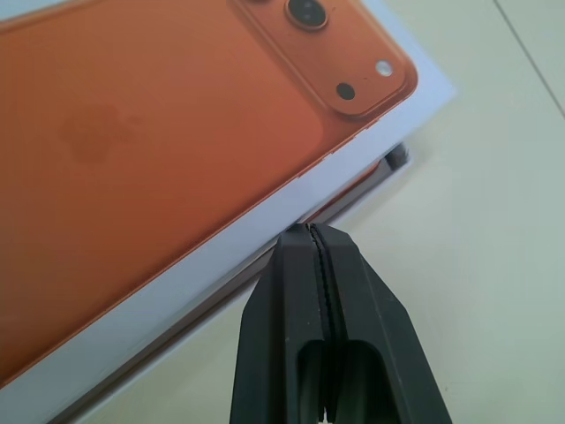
Going by depth from the camera, is the white box at 400,155 the nearer one relative to the point at 257,219? Write 1 for yes and 0 for no.
0

Going by depth from the camera, is the point at 341,113 the nearer one relative to the point at 348,299? Write 1 for yes and 0 for no.
0

Going by depth from the camera, is the point at 346,379 the nearer one relative to the point at 108,117? Write 1 for yes and 0 for no.
1

How far is the point at 194,218 from where the picture was taken, in cm?
9.2

Depth to the point at 320,134, please. I need it in cm.
10.8

